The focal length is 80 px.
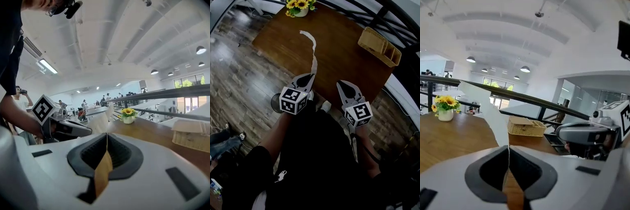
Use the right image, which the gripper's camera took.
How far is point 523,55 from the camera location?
14.700ft

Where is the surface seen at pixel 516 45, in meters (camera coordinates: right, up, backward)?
(-0.301, 3.338, -3.727)

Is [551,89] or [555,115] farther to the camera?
[551,89]

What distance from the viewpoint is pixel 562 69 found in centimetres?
302.3

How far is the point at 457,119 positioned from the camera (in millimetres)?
412

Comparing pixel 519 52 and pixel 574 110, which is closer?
pixel 574 110

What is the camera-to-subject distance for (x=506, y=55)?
15.437 feet

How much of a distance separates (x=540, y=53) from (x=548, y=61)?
65.2cm

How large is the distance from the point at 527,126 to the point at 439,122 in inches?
24.17

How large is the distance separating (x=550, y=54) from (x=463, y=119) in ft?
16.461

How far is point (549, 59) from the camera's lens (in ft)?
13.223

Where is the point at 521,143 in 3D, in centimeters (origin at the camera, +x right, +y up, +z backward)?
(-1.5, -24.5, -45.1)

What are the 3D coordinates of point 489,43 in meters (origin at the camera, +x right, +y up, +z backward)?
(-1.857, 3.687, -3.466)

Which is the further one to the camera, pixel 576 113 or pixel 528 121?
pixel 576 113

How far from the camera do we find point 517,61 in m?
5.230

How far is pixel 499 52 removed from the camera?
14.244ft

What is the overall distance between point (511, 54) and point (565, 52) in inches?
129.00

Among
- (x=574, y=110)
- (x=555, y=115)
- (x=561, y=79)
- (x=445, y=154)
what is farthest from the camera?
(x=561, y=79)

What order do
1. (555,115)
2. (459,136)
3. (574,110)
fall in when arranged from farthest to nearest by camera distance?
(555,115) > (574,110) > (459,136)

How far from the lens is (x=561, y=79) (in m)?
3.577

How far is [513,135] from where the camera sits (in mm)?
504

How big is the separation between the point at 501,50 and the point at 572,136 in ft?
18.432

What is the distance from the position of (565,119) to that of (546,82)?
230.0 cm
